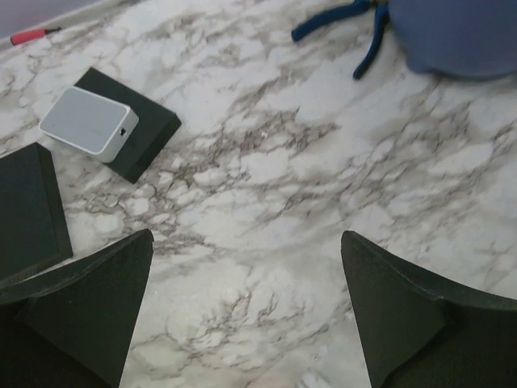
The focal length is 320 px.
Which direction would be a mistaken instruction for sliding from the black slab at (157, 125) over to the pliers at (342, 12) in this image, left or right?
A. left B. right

A

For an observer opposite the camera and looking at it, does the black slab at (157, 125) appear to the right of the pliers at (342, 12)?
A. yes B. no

A

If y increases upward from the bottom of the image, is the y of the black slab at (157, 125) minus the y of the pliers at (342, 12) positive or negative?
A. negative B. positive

A

